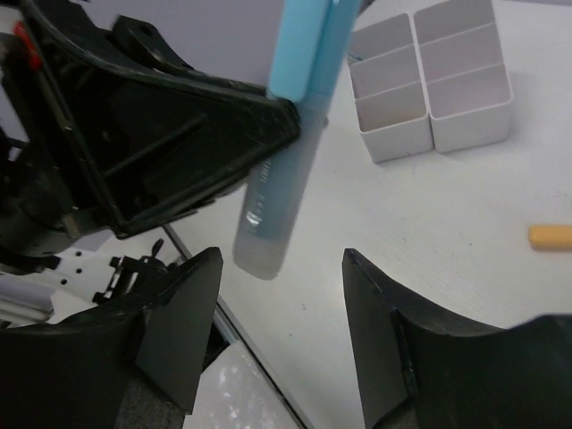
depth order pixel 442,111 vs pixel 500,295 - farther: pixel 442,111
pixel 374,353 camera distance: 0.096 meters
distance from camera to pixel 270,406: 0.418 meters
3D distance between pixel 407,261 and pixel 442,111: 0.214 meters
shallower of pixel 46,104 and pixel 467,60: pixel 46,104
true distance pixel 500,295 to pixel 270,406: 0.293 meters
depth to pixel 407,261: 0.441 meters
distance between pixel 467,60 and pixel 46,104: 0.496 meters
